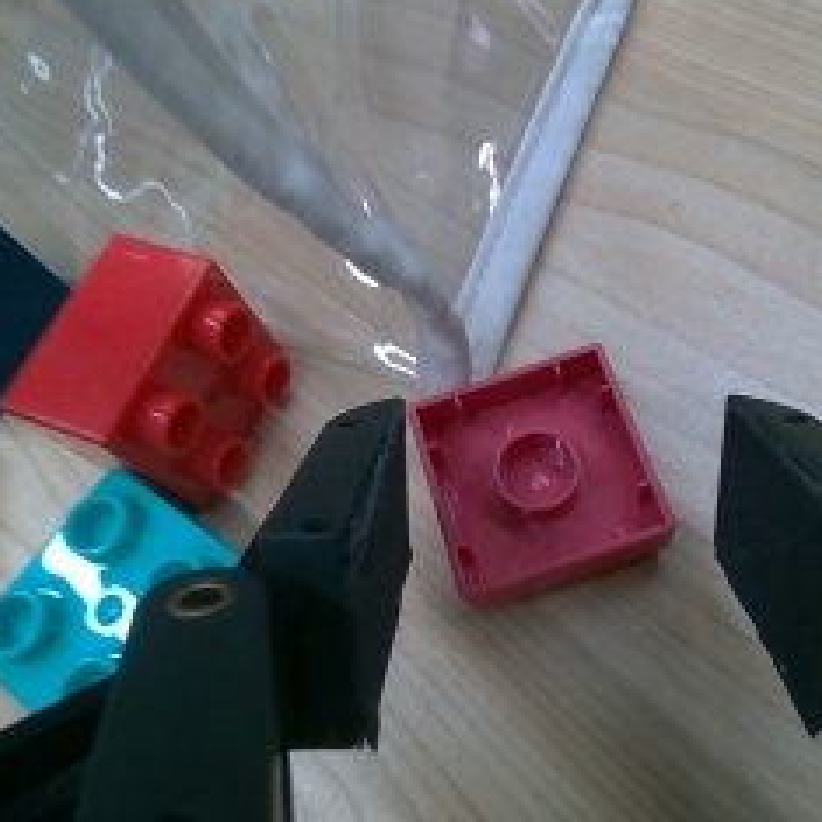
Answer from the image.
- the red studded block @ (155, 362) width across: 4 cm
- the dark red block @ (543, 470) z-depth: 12 cm
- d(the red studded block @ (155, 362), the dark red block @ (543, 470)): 6 cm
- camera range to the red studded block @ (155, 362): 11 cm
